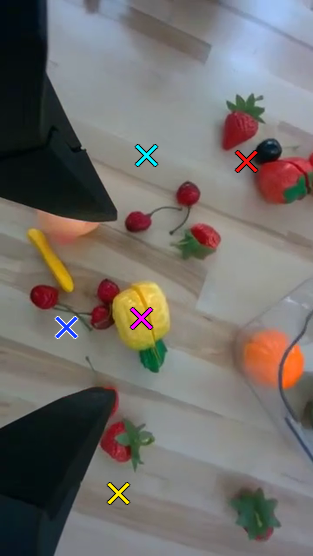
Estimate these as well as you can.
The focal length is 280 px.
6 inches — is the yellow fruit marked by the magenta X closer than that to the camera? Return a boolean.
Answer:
false
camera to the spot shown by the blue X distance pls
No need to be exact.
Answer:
10 inches
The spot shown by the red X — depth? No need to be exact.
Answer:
11 inches
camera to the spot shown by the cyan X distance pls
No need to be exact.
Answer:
11 inches
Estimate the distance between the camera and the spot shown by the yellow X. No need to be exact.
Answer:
10 inches
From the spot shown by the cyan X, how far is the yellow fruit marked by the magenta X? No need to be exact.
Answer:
6 inches
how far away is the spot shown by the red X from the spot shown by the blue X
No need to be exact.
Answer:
10 inches
